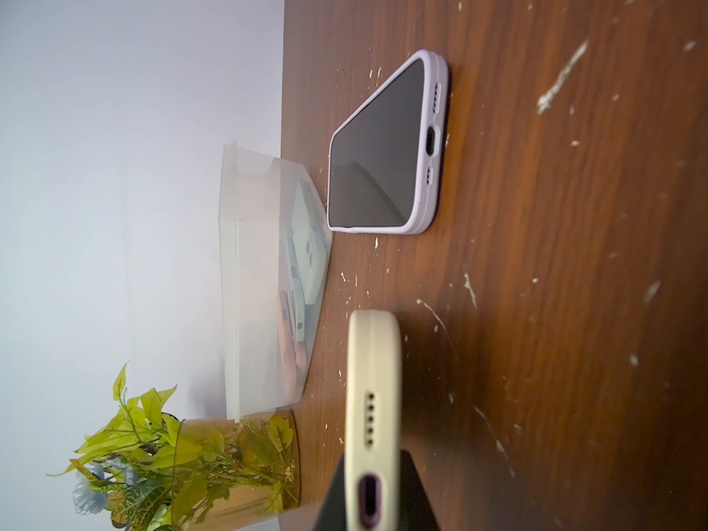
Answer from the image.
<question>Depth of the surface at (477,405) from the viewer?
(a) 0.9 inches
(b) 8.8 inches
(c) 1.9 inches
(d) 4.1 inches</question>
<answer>(d)</answer>
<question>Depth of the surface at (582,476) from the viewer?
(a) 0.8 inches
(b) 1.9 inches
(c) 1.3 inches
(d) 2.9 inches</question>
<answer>(d)</answer>
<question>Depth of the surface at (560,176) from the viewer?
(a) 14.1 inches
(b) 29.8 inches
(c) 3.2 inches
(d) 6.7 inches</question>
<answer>(c)</answer>
